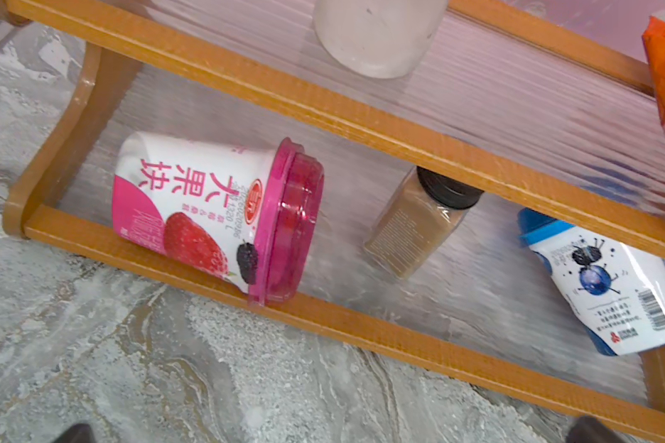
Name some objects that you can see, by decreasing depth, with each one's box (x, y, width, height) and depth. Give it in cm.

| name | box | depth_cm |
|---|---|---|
| spice jar black lid | [417, 168, 67, 41] | 27.8 |
| white pink yogurt cup | [112, 132, 212, 173] | 26.2 |

